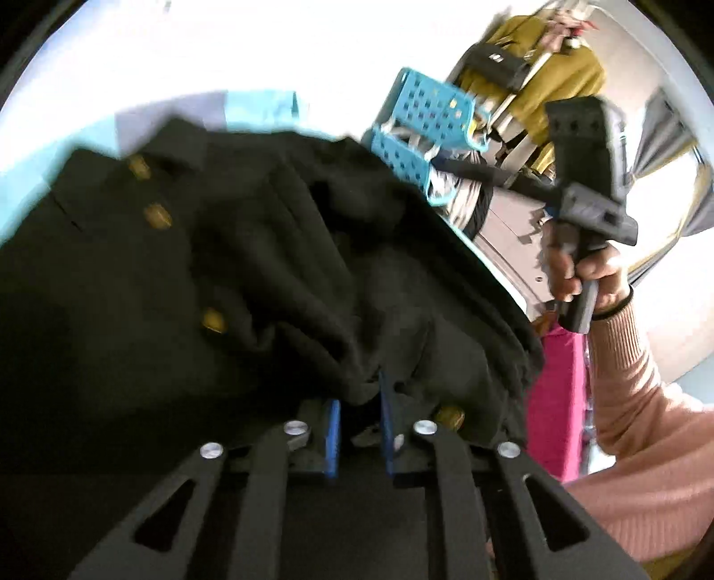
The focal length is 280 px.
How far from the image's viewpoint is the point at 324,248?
161 mm

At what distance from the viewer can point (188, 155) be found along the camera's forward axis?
16.1 centimetres

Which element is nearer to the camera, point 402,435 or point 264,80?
point 402,435

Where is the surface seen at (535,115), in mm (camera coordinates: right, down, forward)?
(586, -633, 584)

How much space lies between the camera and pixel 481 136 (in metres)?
0.65

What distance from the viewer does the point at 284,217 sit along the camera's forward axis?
0.15 metres

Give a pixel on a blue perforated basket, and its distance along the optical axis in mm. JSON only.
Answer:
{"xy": [429, 116], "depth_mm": 537}

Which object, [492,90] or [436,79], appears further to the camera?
[492,90]

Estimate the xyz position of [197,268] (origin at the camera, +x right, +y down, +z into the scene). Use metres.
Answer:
(-0.093, -0.024, 0.140)

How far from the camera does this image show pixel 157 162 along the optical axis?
144 millimetres

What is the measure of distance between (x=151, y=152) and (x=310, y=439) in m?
0.22

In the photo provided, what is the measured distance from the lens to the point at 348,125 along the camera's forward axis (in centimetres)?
57.1

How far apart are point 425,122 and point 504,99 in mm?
414

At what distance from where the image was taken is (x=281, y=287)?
0.438ft

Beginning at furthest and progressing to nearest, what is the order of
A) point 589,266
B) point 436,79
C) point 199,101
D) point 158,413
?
point 436,79 → point 199,101 → point 589,266 → point 158,413

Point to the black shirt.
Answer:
[267, 267]

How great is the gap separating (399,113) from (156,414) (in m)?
0.75

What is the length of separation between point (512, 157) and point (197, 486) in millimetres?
1088

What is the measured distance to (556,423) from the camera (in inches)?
25.17
